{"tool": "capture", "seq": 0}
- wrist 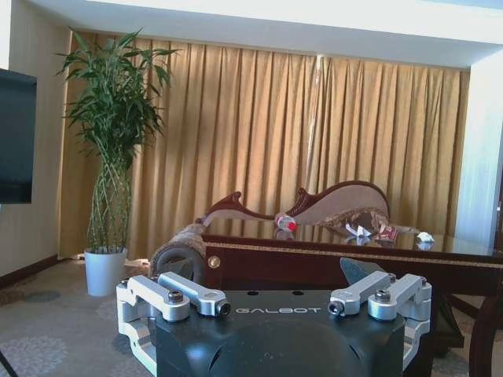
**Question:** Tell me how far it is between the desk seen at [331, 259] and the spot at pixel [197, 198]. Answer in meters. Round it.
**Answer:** 2.3 metres

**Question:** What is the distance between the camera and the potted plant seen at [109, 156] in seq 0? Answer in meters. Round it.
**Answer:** 2.4 metres

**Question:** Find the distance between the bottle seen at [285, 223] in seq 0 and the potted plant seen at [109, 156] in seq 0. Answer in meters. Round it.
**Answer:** 1.8 metres

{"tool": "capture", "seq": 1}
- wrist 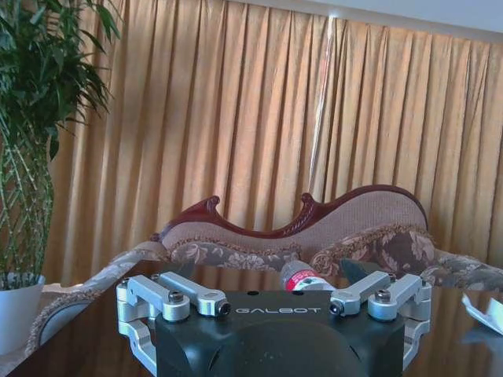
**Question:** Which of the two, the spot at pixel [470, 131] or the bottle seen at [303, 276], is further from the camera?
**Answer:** the spot at pixel [470, 131]

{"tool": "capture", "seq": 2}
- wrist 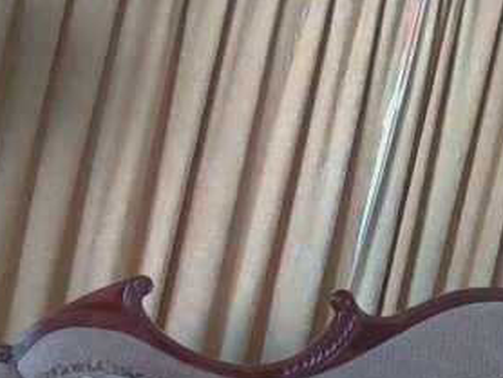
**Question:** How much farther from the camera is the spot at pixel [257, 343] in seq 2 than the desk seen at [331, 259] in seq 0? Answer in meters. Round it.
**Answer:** 1.4 metres

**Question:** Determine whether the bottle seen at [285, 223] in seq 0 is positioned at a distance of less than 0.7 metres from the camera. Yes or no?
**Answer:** no

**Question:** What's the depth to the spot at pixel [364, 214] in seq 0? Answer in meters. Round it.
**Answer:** 2.5 metres

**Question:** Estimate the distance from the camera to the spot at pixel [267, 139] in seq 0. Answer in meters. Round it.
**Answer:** 3.3 metres

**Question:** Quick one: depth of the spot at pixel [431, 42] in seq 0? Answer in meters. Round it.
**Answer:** 2.5 metres

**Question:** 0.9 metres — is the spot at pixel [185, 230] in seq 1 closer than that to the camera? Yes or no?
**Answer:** no

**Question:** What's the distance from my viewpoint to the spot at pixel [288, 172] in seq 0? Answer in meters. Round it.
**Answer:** 3.2 metres

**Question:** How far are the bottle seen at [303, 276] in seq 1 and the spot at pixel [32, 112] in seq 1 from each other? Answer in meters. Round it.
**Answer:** 1.7 metres

